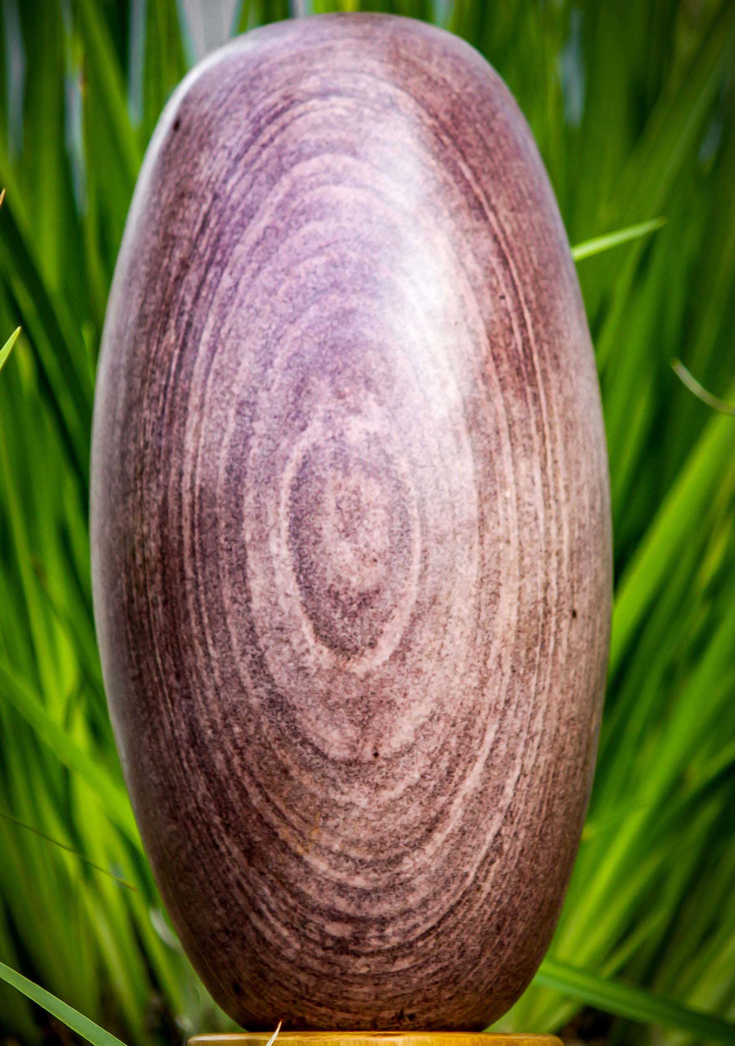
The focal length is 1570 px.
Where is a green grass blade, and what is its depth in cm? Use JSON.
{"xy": [615, 239], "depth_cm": 52.2}
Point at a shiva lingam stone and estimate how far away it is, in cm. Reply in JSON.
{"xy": [354, 527], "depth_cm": 40.4}
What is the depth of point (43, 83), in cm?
58.8
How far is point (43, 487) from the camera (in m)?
0.585
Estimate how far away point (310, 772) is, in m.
0.407
